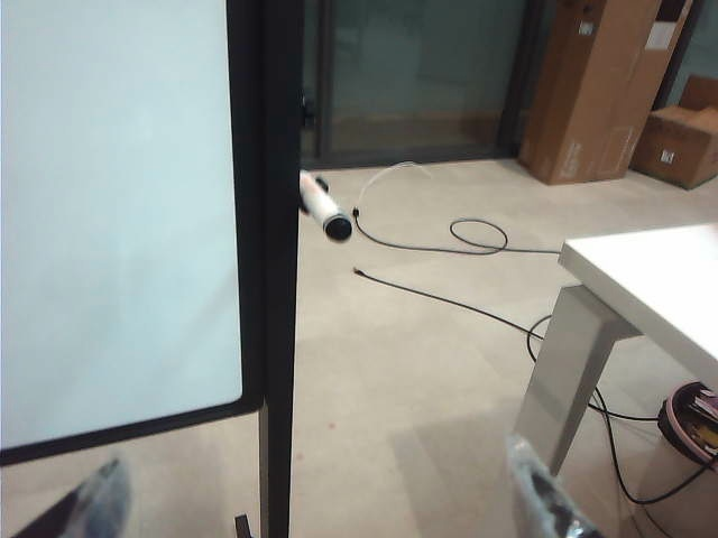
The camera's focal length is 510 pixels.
lateral move to align with the whiteboard at [120, 303]: left 14.5 cm
approach-axis distance from the fingertips to the whiteboard at [120, 303]: 19.0 cm
